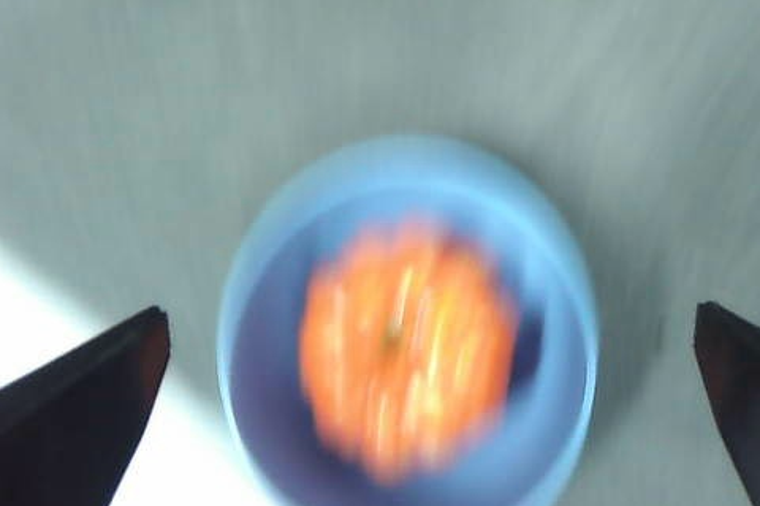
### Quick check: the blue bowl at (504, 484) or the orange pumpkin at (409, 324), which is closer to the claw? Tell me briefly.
the orange pumpkin

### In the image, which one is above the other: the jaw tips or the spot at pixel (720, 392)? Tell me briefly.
In the image, the jaw tips are above the spot at pixel (720, 392).

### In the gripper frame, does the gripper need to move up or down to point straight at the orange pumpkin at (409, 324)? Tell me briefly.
Shift down.

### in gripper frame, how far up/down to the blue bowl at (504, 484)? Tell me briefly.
It's 13.5 cm down.

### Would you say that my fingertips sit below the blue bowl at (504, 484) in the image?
No.

